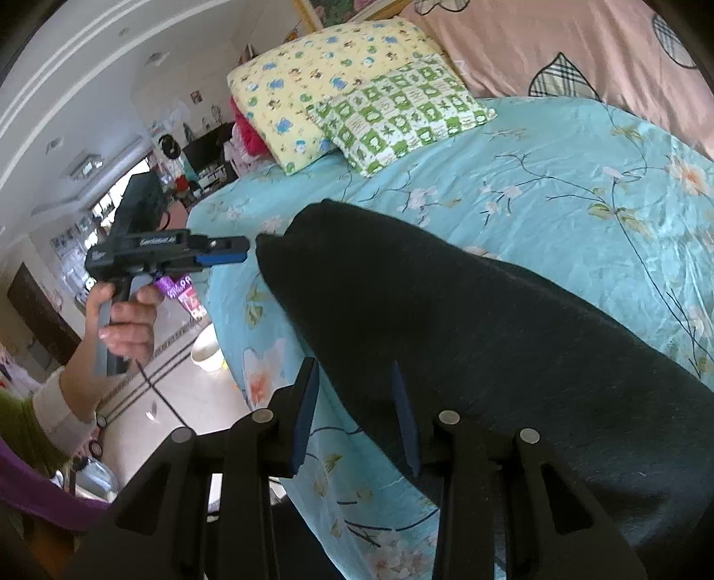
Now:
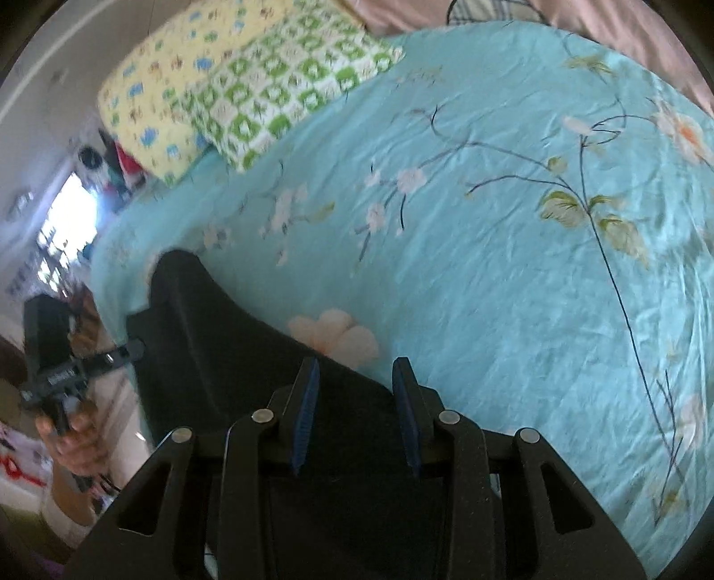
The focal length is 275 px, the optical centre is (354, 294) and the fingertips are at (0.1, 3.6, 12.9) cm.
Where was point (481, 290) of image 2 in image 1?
[560, 241]
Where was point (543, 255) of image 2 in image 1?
[591, 229]
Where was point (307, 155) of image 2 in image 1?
[431, 170]
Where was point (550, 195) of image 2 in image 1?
[594, 205]
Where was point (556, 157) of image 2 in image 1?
[597, 187]
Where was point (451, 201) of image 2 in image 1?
[538, 203]
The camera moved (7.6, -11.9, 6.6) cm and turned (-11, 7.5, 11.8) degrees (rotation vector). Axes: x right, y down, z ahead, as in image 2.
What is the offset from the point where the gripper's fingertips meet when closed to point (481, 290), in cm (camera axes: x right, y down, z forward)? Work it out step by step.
Match in image 1: (560, 241)
Lens distortion: too large to triangulate
Depth ≈ 13.6 cm
Right of the camera ≈ 6.8 cm
Down from the camera ≈ -0.2 cm
From the fingertips = (right, down, depth) - fingertips = (6.8, -0.2, 13.6) - (0.1, 3.6, 12.9) = (6.7, -3.8, 0.7) cm
Would the fingertips close on that exact spot? no
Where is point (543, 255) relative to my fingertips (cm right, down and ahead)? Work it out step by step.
Match in image 1: (591, 229)
Lens distortion: too large to triangulate
Depth ≈ 12.6 cm
Right of the camera ≈ 10.6 cm
Down from the camera ≈ -2.1 cm
From the fingertips = (right, down, depth) - fingertips = (10.6, -2.1, 12.6) - (0.1, 3.6, 12.9) = (10.5, -5.7, -0.3) cm
Would the fingertips close on that exact spot? no
